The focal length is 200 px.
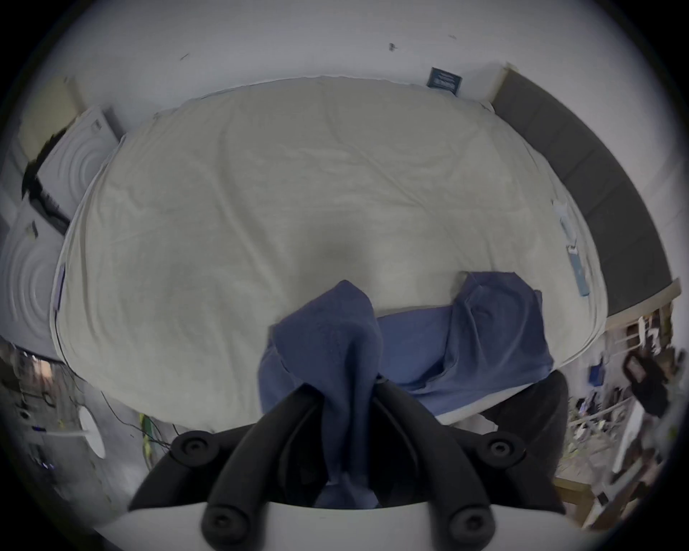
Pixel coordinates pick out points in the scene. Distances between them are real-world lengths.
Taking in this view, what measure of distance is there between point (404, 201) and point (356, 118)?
0.960 feet

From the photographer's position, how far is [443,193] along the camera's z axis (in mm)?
317

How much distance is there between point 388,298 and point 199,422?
0.301 meters

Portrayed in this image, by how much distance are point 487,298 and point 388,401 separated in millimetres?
242

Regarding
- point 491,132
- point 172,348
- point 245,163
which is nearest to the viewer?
point 172,348

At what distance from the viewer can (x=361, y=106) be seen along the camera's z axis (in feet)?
1.438

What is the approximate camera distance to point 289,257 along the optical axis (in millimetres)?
259

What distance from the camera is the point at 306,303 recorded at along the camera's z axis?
0.239 meters

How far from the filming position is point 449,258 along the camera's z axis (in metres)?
0.271

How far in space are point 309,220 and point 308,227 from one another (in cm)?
1.2

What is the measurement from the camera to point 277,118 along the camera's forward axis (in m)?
0.396

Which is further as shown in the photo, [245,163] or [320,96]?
[320,96]

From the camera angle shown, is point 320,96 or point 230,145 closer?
point 230,145

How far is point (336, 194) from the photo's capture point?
300 millimetres

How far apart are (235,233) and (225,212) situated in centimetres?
5.1

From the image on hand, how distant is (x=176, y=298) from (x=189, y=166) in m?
0.308

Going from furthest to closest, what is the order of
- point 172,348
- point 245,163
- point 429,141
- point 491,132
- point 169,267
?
1. point 491,132
2. point 429,141
3. point 245,163
4. point 169,267
5. point 172,348

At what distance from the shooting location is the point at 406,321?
0.231 m

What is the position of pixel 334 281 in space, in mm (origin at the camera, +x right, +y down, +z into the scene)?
(-12, 7, 250)

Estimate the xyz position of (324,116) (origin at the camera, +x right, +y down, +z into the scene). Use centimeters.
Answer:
(-5.1, -39.6, 40.2)

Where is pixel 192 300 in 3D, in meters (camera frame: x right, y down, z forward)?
(-0.209, 0.034, 0.230)

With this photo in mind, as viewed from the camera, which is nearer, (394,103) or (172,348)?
(172,348)

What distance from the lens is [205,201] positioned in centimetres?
28.8
